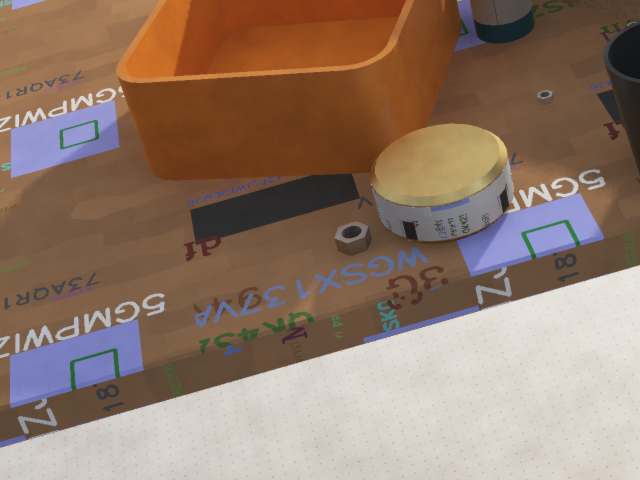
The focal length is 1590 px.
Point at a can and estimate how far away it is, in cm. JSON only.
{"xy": [442, 183], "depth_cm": 94.3}
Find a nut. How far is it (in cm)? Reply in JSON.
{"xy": [353, 238], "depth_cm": 96.2}
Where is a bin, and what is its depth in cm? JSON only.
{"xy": [284, 102], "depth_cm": 101.6}
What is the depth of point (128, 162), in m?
1.115
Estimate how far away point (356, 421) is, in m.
1.770
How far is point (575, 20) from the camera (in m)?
1.131
